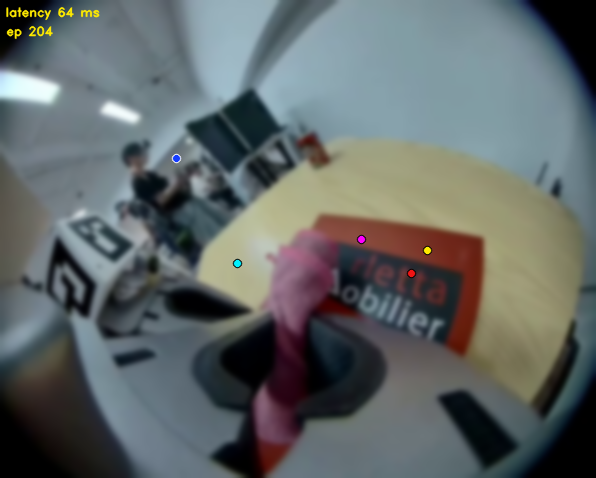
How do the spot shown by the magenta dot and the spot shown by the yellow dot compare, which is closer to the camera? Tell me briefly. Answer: The spot shown by the yellow dot, I think.
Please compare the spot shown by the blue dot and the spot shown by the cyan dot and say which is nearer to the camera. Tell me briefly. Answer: The spot shown by the cyan dot, it seems.
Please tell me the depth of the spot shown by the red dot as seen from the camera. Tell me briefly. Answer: Looks like 9.2 cm.
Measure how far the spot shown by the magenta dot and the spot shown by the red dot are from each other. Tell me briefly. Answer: Approximately 5.4 cm.
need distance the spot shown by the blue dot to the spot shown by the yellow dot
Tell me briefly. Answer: 525.6 cm or so.
